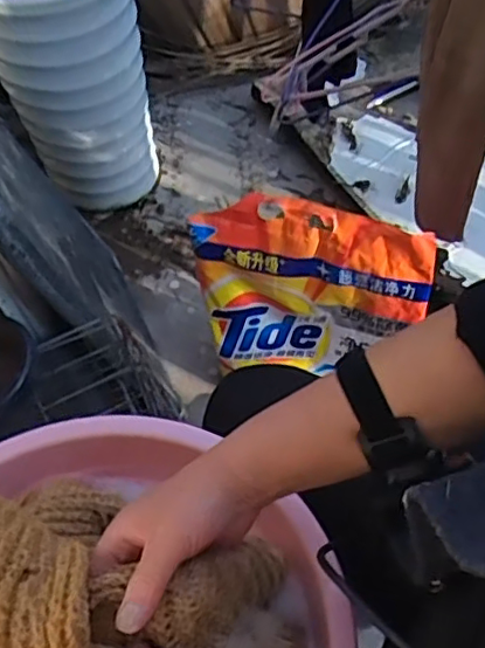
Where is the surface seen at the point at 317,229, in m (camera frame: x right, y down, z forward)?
(0.098, -0.118, 0.880)

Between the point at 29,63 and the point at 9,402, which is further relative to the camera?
the point at 29,63

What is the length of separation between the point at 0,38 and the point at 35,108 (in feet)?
0.429

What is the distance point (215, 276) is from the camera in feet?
3.232

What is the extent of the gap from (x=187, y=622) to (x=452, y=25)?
699mm

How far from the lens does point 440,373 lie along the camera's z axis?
1.235ft

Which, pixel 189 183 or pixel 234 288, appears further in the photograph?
pixel 189 183

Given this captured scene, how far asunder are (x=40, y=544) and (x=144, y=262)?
964 millimetres

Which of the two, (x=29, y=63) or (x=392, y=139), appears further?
(x=392, y=139)

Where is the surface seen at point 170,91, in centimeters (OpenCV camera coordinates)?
(-15.3, -50.7, 158.2)

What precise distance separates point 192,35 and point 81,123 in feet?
1.481

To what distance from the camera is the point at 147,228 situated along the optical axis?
1.397 m

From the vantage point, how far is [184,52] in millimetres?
1560

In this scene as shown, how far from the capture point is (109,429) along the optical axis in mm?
548

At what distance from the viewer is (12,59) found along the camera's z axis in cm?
112.8

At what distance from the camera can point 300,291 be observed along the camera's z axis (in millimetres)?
955

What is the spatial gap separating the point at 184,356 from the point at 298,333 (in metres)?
0.286

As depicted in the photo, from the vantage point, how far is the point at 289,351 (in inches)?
41.76

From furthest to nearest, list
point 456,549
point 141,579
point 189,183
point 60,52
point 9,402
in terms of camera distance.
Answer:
point 189,183 → point 60,52 → point 9,402 → point 141,579 → point 456,549

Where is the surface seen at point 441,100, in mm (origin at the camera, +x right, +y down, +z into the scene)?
(255, -284, 873)

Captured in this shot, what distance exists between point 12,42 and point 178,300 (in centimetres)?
47.5

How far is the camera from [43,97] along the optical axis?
1.178m

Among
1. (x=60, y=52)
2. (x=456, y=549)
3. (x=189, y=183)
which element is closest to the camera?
(x=456, y=549)
